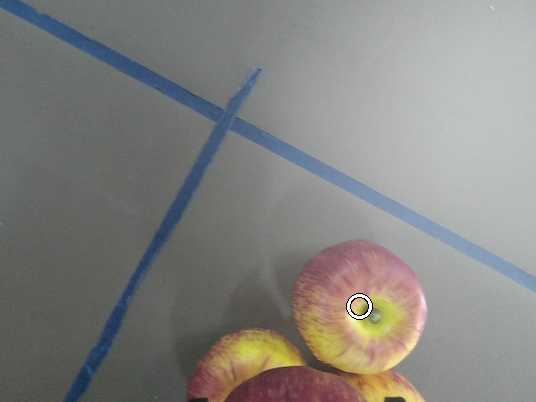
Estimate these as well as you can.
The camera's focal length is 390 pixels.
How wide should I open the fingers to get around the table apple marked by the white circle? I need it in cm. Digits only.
6.8
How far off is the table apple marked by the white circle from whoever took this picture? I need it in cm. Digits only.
20.0
